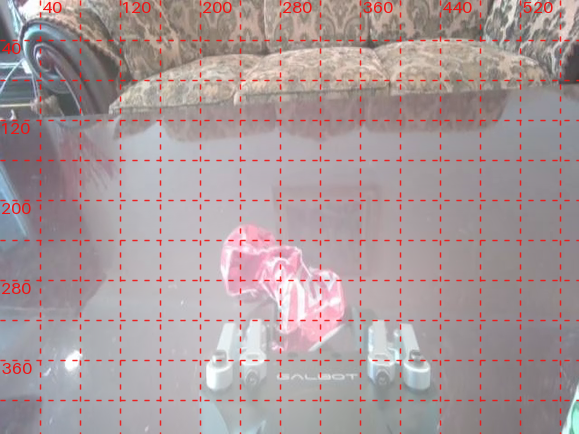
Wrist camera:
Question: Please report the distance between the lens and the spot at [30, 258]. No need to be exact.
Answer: ~0.4 meters

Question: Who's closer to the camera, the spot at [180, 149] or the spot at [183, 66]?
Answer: the spot at [180, 149]

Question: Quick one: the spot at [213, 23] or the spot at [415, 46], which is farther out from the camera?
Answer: the spot at [213, 23]

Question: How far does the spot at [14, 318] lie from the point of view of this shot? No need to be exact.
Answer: ~0.3 meters

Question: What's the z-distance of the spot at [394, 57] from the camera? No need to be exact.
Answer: ~1.2 meters

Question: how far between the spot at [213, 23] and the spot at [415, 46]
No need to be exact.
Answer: ~1.0 meters

